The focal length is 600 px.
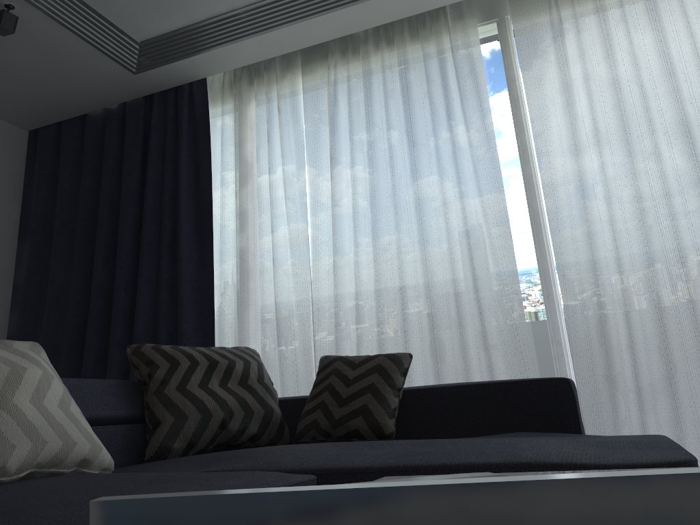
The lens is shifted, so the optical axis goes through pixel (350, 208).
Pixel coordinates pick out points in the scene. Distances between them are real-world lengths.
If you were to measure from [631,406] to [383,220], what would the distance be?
1467mm

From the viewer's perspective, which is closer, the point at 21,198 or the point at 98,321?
the point at 98,321

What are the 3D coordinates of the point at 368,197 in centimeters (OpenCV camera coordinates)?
(11, -6, 338)

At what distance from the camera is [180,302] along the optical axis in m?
3.53

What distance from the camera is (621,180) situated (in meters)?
2.85

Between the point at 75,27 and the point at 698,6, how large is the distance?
3226 millimetres

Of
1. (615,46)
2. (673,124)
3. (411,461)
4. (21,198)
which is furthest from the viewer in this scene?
(21,198)

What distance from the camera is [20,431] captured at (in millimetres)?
1433

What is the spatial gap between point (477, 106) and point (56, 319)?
2932mm

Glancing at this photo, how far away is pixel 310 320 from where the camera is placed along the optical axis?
3.28 m

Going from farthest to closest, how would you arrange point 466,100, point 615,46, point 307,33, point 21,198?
point 21,198 → point 307,33 → point 466,100 → point 615,46

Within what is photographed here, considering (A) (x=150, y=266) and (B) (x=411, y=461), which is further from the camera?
(A) (x=150, y=266)

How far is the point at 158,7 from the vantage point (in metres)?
3.24

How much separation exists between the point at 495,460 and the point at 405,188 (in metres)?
2.06

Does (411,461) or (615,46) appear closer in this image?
(411,461)

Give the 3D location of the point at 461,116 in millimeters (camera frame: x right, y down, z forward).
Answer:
(610, -502, 3294)

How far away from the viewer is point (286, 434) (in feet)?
7.79

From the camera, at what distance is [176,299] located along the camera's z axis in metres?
3.64

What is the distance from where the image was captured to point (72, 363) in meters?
3.73

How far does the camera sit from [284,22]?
344cm

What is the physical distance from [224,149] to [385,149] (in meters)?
1.08

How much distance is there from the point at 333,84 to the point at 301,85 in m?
0.27

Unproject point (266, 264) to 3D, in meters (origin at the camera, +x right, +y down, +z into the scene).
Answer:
(-0.48, 0.32, 3.49)
